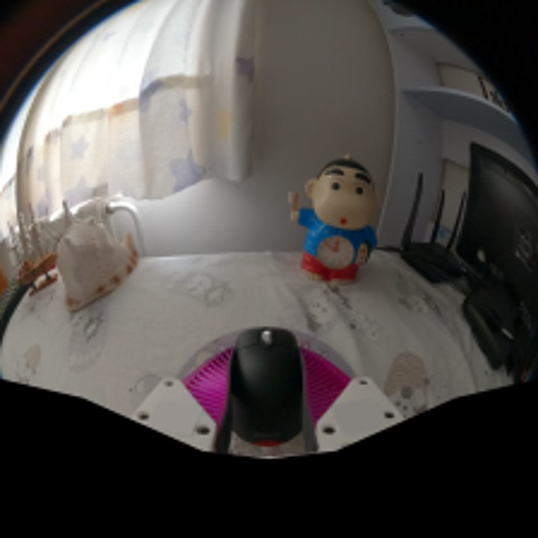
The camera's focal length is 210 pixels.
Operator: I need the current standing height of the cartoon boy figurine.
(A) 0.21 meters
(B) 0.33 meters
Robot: (A)
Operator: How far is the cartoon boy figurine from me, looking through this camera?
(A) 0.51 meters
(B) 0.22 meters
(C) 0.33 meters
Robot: (C)
